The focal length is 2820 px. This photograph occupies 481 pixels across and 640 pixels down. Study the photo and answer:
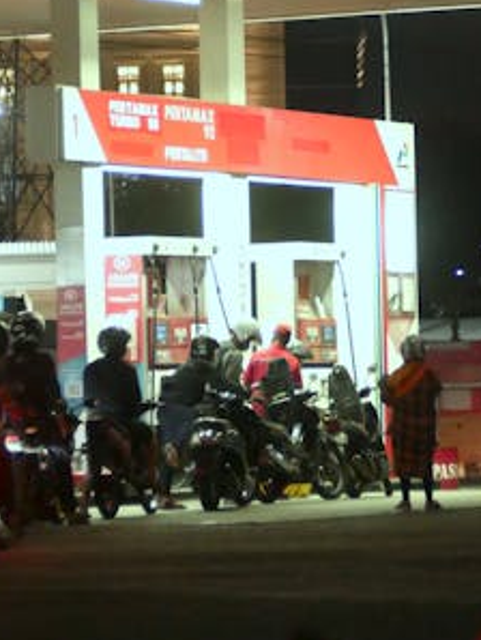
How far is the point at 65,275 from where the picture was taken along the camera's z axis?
26.6 metres

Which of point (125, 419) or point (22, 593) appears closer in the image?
point (22, 593)

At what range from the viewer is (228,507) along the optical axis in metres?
25.9

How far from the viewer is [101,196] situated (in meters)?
26.3

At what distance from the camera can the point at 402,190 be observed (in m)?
31.0

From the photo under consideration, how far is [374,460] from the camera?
94.6ft

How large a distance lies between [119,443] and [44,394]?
1.86m

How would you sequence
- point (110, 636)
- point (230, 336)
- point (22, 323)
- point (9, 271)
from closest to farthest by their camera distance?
point (110, 636)
point (22, 323)
point (230, 336)
point (9, 271)

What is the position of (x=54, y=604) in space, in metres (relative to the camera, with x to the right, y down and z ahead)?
(-0.99, 1.52, 15.14)

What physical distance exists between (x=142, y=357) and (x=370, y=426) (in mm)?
3088

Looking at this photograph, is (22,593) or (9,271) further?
(9,271)

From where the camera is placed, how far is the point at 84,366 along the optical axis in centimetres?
2598

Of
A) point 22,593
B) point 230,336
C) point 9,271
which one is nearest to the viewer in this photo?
point 22,593

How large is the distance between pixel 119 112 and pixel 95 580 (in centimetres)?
971

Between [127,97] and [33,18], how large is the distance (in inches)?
339

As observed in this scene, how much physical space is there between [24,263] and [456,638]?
61910mm

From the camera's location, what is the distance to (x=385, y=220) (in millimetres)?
30827

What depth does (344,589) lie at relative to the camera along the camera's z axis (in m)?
15.8

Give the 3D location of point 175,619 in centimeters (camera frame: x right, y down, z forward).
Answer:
(-33, 150, 1424)

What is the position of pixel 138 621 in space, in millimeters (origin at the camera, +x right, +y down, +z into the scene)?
(-507, 1502, 14141)

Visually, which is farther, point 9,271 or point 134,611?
point 9,271

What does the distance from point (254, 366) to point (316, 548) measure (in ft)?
25.8

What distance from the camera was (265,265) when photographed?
2981 cm
